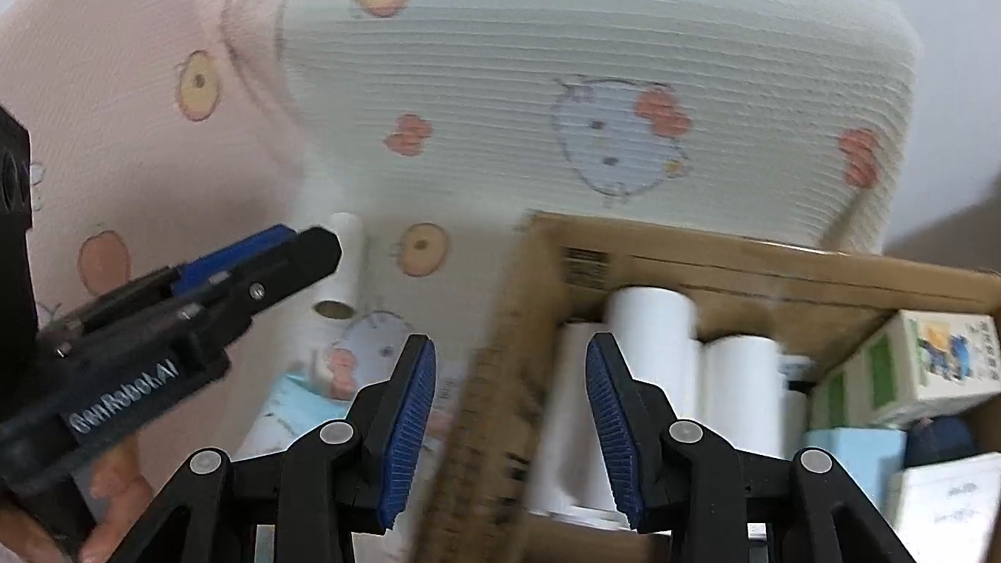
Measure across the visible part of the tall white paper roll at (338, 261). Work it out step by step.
Real size: about 10.0 cm
Endpoints: (331, 318), (345, 213)
Size in the image = sqrt((345 - 331)^2 + (318 - 213)^2) = 106 px
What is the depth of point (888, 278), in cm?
14.9
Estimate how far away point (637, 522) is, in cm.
6.6
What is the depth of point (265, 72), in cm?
39.6
